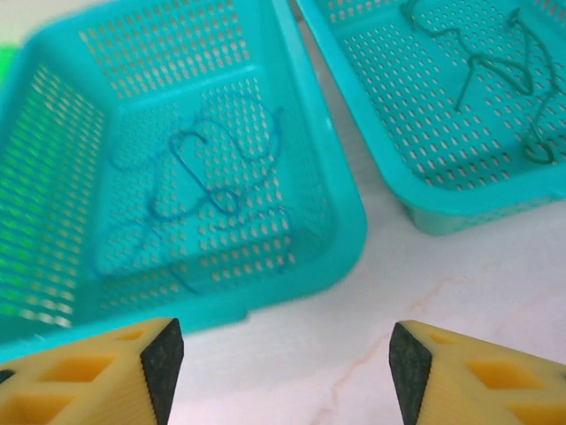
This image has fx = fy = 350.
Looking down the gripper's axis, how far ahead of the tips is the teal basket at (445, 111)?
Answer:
About 250 mm.
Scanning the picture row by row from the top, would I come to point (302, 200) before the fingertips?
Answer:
Yes.
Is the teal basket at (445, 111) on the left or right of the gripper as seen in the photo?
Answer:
Looks like right.
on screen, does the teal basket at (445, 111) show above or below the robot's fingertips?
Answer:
In the 2D image, the teal basket at (445, 111) is above the robot's fingertips.
